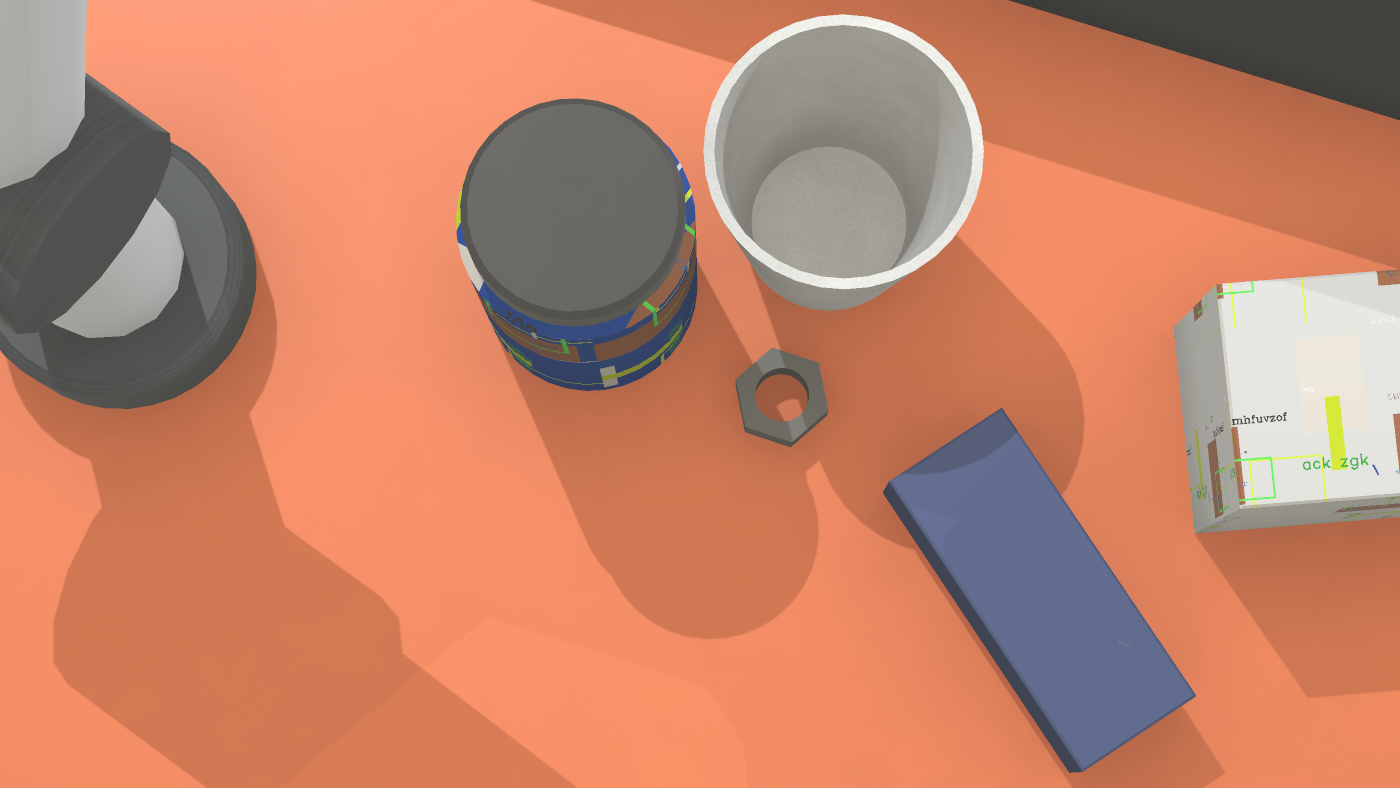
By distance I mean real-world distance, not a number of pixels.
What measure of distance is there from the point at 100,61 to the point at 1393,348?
403 mm

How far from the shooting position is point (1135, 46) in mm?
931

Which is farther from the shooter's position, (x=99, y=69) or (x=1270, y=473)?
(x=99, y=69)

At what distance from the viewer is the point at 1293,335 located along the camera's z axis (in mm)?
838

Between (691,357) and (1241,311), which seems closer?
(1241,311)

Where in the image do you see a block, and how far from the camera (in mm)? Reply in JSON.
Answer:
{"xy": [1037, 592], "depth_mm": 873}

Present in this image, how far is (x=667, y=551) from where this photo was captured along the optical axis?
910 millimetres

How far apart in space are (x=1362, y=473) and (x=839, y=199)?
18.6 centimetres

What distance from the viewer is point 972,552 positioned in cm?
87.5

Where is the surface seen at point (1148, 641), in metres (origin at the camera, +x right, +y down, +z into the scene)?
(0.131, 0.072, 0.871)

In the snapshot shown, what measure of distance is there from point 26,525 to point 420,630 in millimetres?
125

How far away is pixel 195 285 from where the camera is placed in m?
0.886

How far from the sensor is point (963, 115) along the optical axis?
0.822 meters

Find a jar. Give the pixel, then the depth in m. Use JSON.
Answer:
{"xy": [580, 243], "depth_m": 0.793}

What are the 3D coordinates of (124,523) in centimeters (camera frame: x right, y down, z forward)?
(-17.6, 4.0, 91.2)

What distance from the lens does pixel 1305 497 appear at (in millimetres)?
831

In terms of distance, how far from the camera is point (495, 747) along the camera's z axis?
90.2 centimetres

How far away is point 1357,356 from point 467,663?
0.280 m

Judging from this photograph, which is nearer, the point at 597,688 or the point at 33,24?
the point at 33,24
